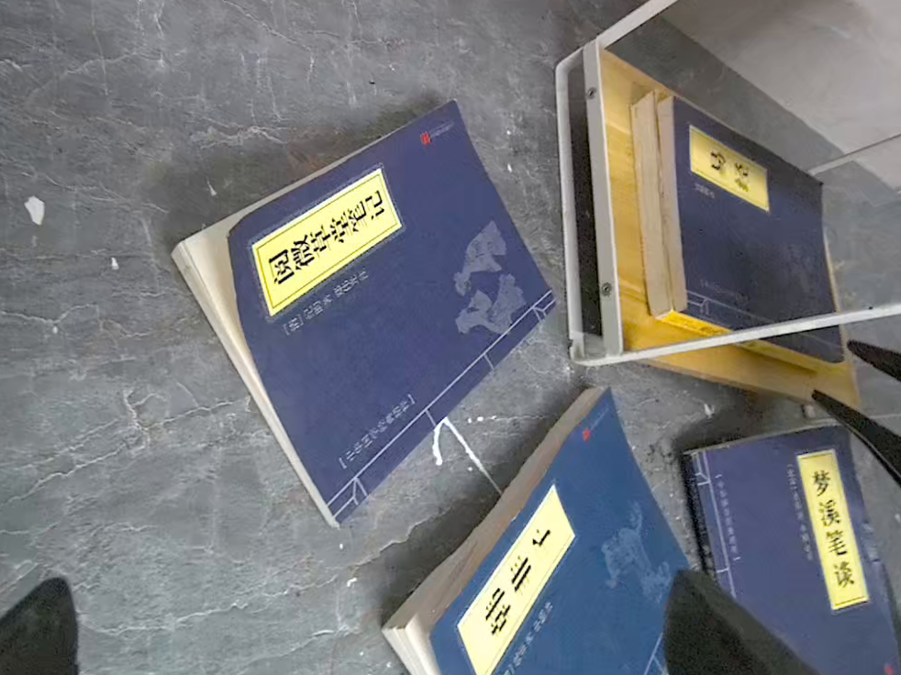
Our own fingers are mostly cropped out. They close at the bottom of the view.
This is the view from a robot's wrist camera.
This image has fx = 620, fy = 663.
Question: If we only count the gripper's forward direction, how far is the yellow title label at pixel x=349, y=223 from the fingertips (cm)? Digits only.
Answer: 20.7

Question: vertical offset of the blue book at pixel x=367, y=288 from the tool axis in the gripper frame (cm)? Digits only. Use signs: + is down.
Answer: 5.2

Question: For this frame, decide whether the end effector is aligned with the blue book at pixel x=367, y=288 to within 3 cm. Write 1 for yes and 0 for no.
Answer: 0

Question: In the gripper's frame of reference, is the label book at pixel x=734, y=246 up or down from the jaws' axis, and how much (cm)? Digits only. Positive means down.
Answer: 7.9

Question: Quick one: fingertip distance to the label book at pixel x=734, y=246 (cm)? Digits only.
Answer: 38.7

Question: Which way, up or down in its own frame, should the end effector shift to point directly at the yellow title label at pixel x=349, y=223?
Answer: down

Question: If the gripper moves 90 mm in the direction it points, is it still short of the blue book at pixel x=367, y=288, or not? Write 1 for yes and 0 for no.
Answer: 1

